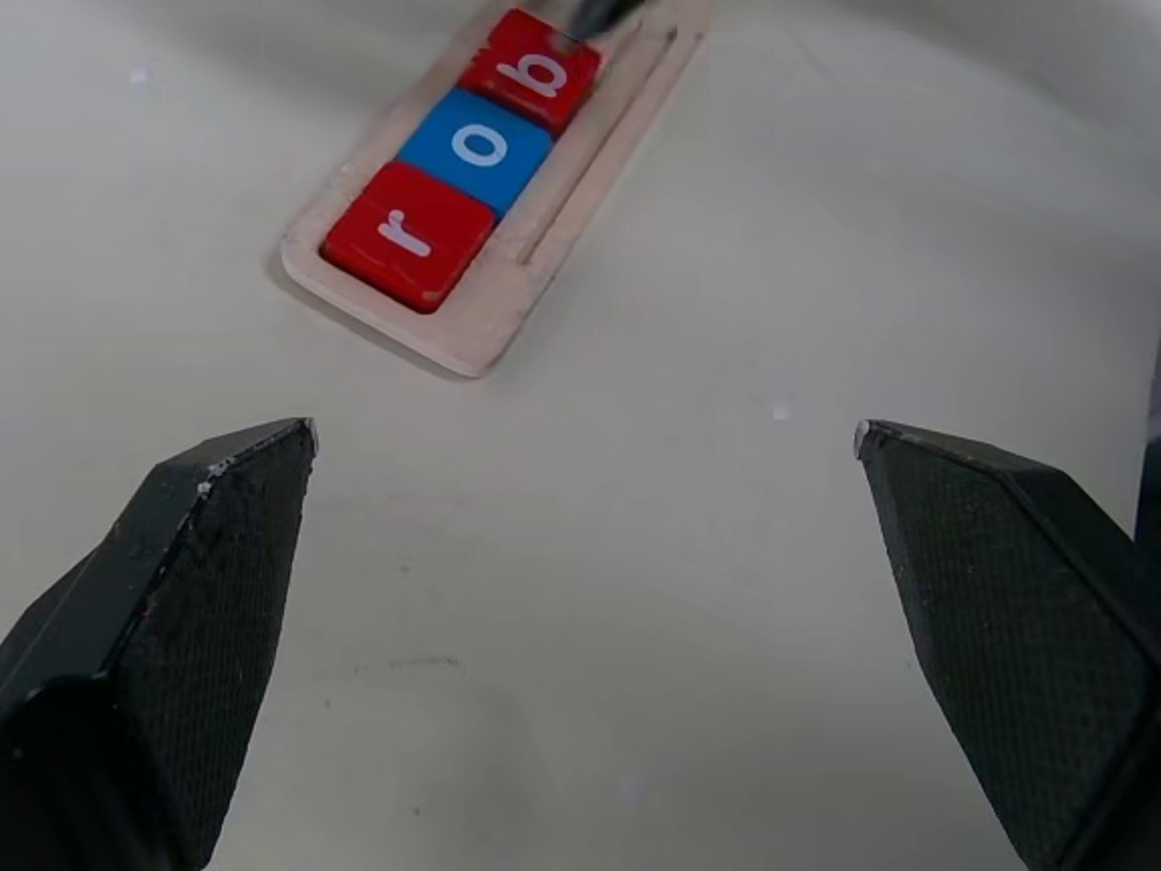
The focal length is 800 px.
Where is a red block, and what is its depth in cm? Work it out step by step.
Position in the image: (410, 234)
Opposite edges: (354, 203), (466, 267)
Apparent size = sqrt((466 - 354)^2 + (267 - 203)^2) = 129 px
Physical size ≈ 3.1 cm
Depth = focal length * physical size / apparent size = 800 * 3.1 / 129 = 19.2 cm
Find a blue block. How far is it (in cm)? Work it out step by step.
Position in the image: (482, 150)
Opposite edges: (425, 119), (531, 177)
Apparent size = sqrt((531 - 425)^2 + (177 - 119)^2) = 121 px
Physical size ≈ 3.2 cm
Depth = focal length * physical size / apparent size = 800 * 3.2 / 121 = 21.2 cm
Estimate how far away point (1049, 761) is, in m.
0.07
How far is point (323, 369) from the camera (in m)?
0.18
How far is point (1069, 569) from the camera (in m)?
0.06
